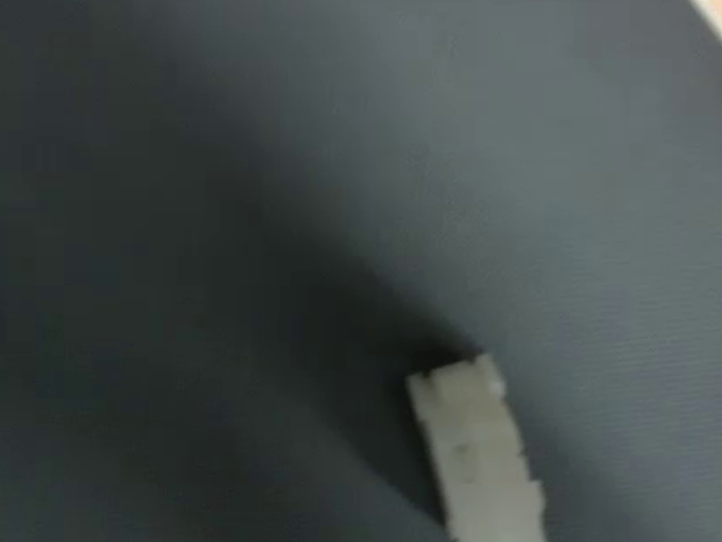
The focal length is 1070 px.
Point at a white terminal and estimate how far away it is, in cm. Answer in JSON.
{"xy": [483, 484], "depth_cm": 14.4}
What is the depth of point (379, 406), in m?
0.158
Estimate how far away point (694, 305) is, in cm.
16.0
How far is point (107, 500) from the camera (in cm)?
15.7
